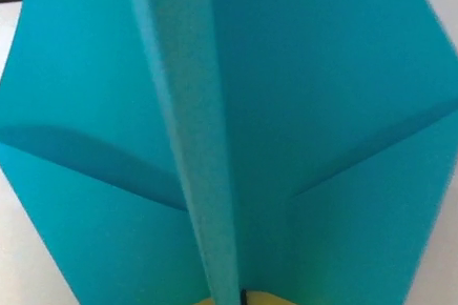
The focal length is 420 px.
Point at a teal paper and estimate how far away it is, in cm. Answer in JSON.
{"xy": [233, 106], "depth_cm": 8.4}
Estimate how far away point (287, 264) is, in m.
0.09
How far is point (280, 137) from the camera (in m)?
0.08
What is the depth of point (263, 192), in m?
0.09
